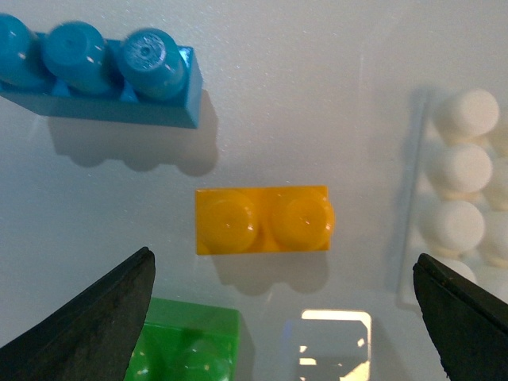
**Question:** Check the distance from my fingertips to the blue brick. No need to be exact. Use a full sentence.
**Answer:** From the end effector fingertips to the blue brick it is 112 millimeters.

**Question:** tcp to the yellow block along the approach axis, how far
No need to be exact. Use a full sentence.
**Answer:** Along where the gripper points, the separation between its tips and the yellow block is 40 millimeters.

